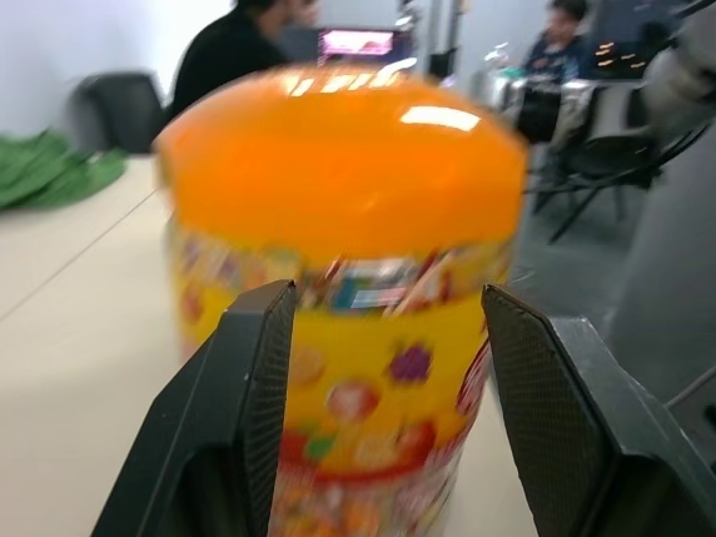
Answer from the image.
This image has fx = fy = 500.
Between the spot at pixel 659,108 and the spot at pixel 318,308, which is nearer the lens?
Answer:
the spot at pixel 318,308
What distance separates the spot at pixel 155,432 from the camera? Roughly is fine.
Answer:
about 6 cm
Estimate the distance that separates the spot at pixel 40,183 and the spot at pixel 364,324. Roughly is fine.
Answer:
about 62 cm
